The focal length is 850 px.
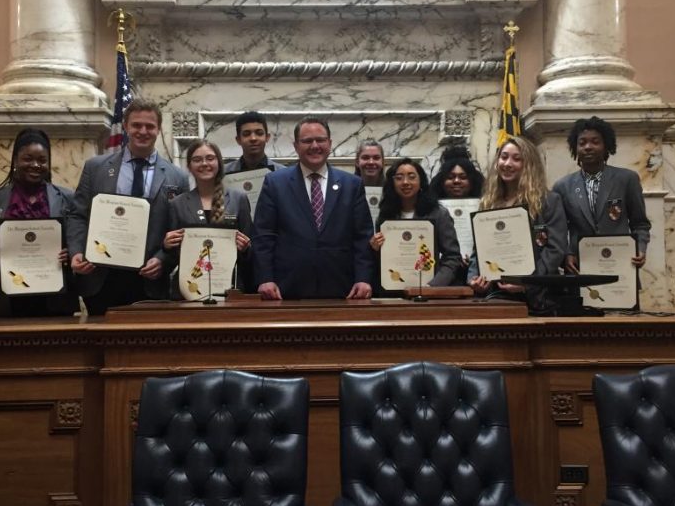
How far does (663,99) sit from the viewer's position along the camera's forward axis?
23.1 feet

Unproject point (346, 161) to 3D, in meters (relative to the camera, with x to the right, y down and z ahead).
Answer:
(0.07, -0.73, 6.79)

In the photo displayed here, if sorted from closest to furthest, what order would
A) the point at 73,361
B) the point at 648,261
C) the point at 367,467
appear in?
the point at 367,467 → the point at 73,361 → the point at 648,261

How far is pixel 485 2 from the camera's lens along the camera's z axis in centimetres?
680

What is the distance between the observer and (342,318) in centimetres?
355

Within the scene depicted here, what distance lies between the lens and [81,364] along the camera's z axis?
3.47 m

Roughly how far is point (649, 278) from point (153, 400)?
4.76 meters

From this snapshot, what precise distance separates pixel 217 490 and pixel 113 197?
2.09 m

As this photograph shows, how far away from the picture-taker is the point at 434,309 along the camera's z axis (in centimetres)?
361

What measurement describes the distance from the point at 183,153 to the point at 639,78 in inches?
151

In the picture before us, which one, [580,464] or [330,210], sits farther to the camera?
[330,210]

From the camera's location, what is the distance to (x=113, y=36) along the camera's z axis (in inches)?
273

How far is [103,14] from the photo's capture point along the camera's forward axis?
22.6 ft

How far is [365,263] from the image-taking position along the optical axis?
4.52 meters

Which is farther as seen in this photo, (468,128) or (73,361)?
(468,128)

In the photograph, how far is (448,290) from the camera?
3.92m

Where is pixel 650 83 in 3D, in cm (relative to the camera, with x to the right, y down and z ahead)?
(263, -142, 706)

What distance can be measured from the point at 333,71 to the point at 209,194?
2583 mm

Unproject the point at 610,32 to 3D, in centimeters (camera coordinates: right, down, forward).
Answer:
(218, -176, 669)

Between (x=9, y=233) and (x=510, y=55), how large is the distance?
4117 millimetres

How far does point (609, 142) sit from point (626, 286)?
3.29 feet

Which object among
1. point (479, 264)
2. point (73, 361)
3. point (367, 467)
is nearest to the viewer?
point (367, 467)

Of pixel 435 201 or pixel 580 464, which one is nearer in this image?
pixel 580 464
